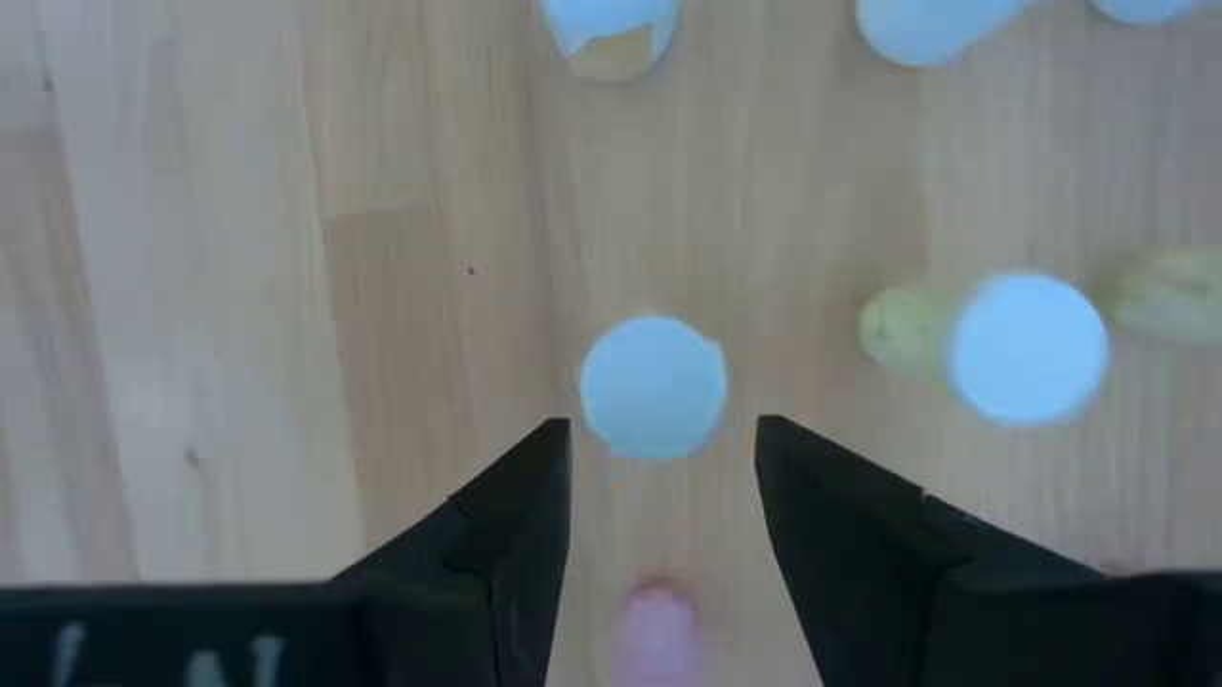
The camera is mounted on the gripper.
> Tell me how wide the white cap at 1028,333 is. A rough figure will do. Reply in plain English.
Roughly 0.03 meters.
